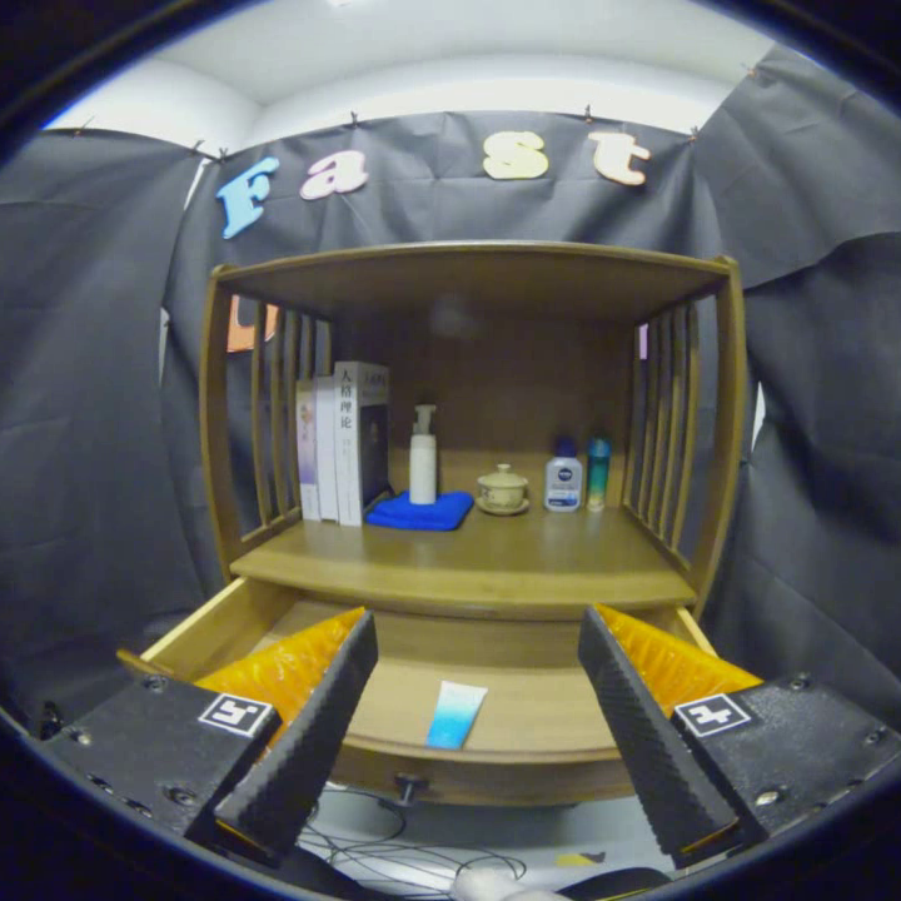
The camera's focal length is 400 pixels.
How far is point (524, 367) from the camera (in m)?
0.678
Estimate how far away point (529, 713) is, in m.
0.325
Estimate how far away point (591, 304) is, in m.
0.526
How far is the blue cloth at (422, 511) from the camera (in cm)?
62.7
